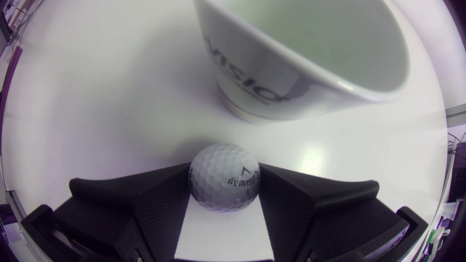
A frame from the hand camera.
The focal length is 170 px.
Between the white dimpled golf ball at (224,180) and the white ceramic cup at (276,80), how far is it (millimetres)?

About 81 millimetres, straight-line.

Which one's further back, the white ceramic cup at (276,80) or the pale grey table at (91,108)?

The pale grey table is the farther one.

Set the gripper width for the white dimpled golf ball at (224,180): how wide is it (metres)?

About 0.049 metres, judging by the image.

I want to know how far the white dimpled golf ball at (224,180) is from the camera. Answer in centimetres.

Around 10.0 centimetres.

